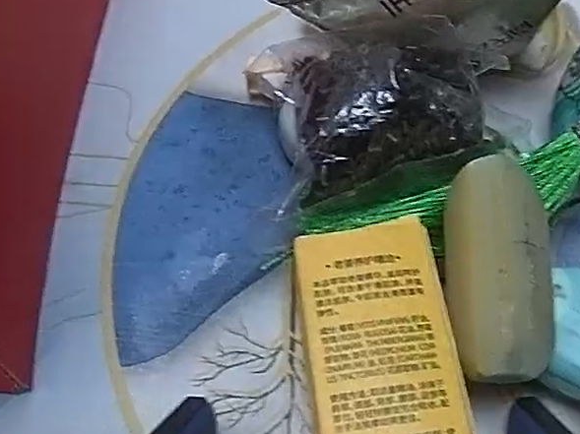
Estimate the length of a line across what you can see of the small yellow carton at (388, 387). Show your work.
Actual span ≈ 3.1 cm
Edge pixels: (313, 401), (461, 375)
Span in the image = √((461 − 313)² + (401 − 375)²) = 150 px
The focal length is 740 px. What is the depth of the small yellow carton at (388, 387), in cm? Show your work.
Distance = focal length × actual span / span in the image = 740 × 3.1 / 150 = 15.3 cm
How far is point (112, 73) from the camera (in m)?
0.233
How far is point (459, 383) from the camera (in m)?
0.149
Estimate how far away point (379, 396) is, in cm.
14.7
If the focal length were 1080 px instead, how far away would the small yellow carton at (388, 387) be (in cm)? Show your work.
Distance = focal length × actual span / span in the image = 1080 × 3.1 / 150 = 22.3 cm
